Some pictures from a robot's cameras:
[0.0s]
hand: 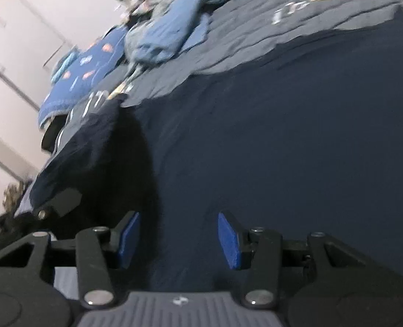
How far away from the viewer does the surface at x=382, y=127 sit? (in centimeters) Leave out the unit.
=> 19
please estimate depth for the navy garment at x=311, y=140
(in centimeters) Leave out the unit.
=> 24
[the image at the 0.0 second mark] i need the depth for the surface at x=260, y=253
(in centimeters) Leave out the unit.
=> 8
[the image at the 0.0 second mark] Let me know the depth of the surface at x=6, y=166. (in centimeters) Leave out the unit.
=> 184
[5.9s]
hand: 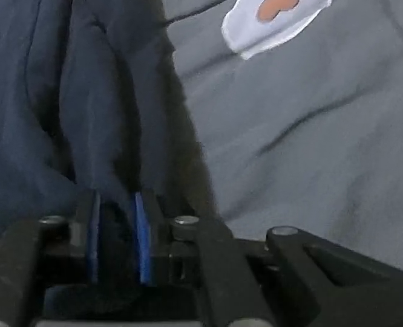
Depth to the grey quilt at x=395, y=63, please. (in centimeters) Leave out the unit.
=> 19
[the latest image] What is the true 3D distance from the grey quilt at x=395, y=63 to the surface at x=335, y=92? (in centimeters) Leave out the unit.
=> 3
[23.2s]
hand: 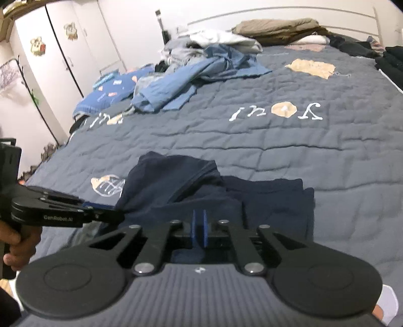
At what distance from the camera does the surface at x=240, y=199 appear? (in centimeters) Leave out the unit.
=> 18
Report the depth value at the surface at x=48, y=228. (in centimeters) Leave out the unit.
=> 28
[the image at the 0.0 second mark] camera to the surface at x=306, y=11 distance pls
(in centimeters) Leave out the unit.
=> 39
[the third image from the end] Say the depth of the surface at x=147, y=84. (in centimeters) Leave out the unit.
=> 58
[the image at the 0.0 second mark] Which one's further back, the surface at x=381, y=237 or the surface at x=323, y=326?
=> surface at x=381, y=237
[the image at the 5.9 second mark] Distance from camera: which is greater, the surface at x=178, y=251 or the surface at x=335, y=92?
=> surface at x=335, y=92
